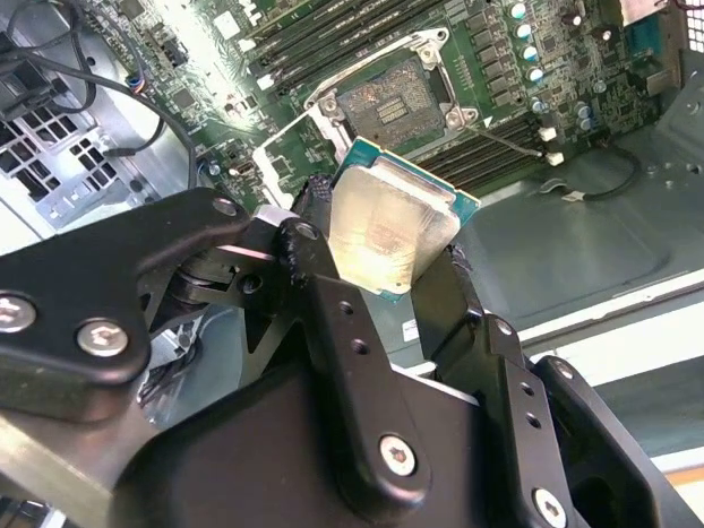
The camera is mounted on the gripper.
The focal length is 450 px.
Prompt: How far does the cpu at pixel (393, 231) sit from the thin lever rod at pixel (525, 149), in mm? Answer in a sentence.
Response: As the crow flies, the thin lever rod at pixel (525, 149) to the cpu at pixel (393, 231) is 215 millimeters.

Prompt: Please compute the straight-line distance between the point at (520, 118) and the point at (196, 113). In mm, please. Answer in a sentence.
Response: The point at (520, 118) and the point at (196, 113) are 222 millimeters apart.

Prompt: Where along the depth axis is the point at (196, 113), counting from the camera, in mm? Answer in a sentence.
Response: The distance from the camera to the point at (196, 113) is 308 millimeters.

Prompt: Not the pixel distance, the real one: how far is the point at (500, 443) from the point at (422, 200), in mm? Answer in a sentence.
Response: The direct distance between the point at (500, 443) and the point at (422, 200) works out to 78 millimeters.

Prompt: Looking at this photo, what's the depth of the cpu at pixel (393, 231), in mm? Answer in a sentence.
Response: The camera is separated from the cpu at pixel (393, 231) by 145 millimeters.

